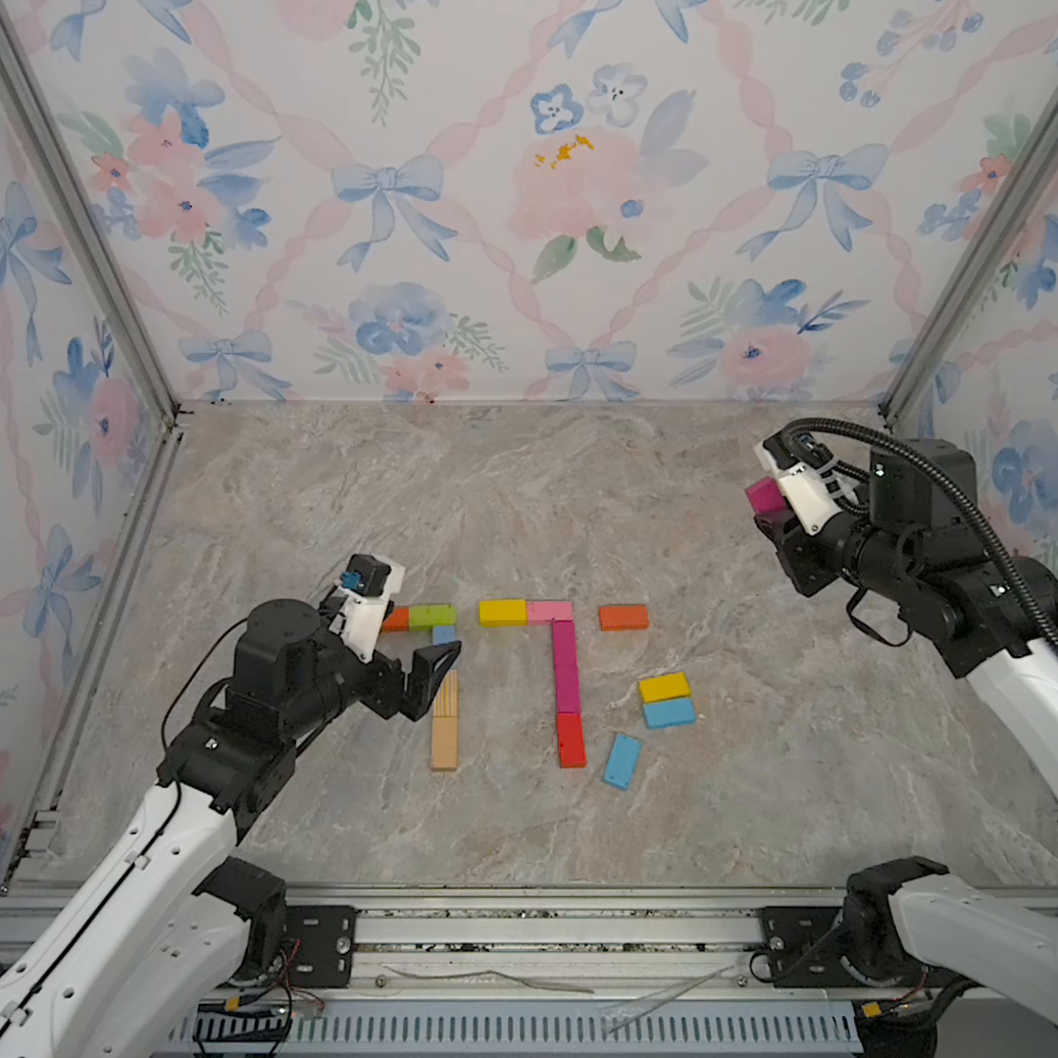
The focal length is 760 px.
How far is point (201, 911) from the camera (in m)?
0.64
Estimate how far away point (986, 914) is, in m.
0.57
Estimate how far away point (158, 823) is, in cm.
52.2
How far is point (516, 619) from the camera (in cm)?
98.8
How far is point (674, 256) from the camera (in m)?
1.07
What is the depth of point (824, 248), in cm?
105.7
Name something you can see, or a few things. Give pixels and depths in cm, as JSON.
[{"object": "magenta block", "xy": [567, 676], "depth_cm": 94.4}, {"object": "red block", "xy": [572, 749], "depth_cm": 88.6}, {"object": "blue block", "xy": [659, 715], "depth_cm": 91.2}, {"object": "magenta block", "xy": [564, 646], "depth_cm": 97.0}, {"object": "pink block", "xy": [540, 612], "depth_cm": 99.1}, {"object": "yellow block", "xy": [492, 612], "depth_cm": 98.7}]
